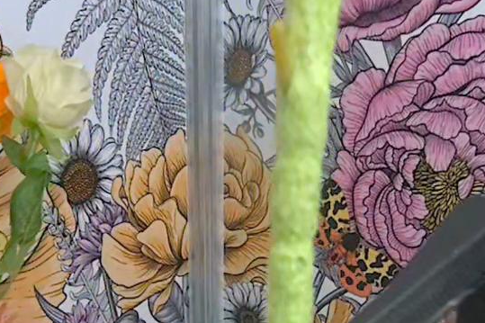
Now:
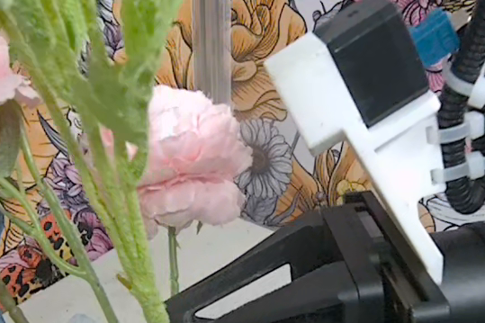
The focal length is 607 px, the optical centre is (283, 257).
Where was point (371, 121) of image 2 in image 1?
moved
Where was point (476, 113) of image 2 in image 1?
moved
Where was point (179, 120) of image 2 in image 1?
out of view
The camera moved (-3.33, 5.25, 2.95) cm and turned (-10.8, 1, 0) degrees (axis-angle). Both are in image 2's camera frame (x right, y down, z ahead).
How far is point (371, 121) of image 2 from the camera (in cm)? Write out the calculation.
In image 1: it moved, so can't triangulate
Depth ≈ 19.4 cm
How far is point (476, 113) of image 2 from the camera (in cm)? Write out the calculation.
In image 1: it moved, so can't triangulate
Depth ≈ 19.7 cm
